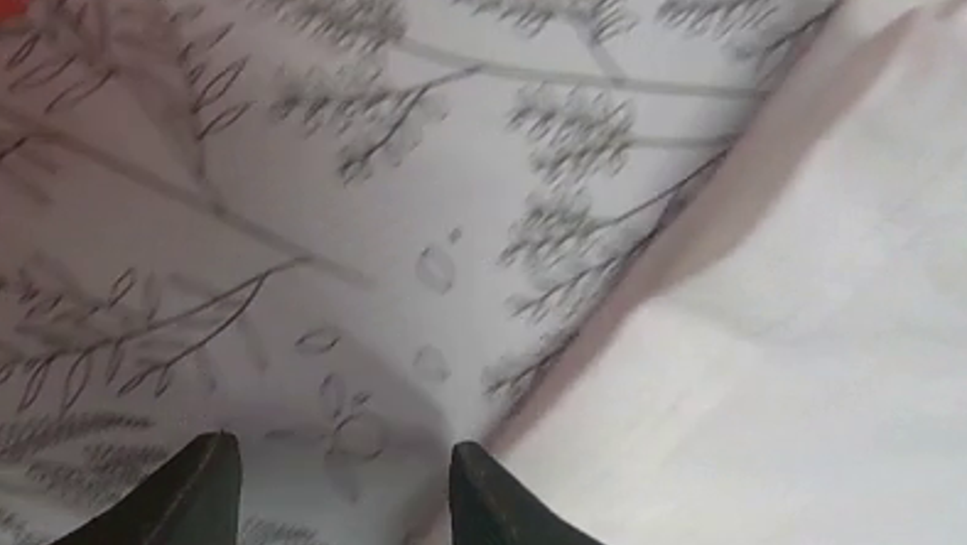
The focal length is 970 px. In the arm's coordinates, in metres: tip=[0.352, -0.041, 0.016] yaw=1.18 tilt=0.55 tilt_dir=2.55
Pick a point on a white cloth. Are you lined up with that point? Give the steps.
White cloth: pixel (850, 411)
Going straight down, the gripper lands at: (332, 451)
Gap right in the image ≈ 0.086 m
Gap up in the image ≈ 0.003 m
Image right, in the arm's axes = (cos(yaw), sin(yaw)) = (cos(1.18), sin(1.18)) = (0.381, 0.925)
Image up, in the arm's axes = (-sin(yaw), cos(yaw)) = (-0.925, 0.381)
Move = gap right × image right + gap up × image up = 0.086 × (0.381, 0.925) + 0.003 × (-0.925, 0.381) = (0.030, 0.081) m
Goal = tip + move = (0.352, -0.041) + (0.030, 0.081) = (0.382, 0.040) m
Distance to move = √(0.030² + 0.081²) = 0.086 m
Lined up (within 0.02 m)? 0.086 ≥ 0.02, so no
